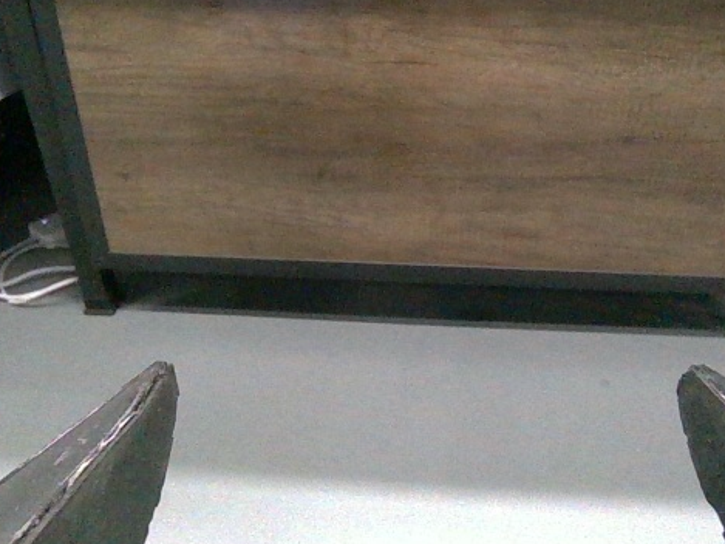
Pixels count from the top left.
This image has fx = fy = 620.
The wood panel located at (435, 118) and the surface at (260, 115) are 0.217 m apart.
Straight-line distance, the surface at (319, 232) to the surface at (385, 16): 0.298 m.
The scene depth at the wood panel located at (435, 118) is 0.752 m.
The image puts the surface at (385, 16) at a depth of 0.691 m.
The image puts the surface at (336, 141) at a depth of 0.780 m.
The surface at (319, 232) has a depth from the camera of 0.849 m.
From the lens, the surface at (260, 115) is about 0.764 m away.
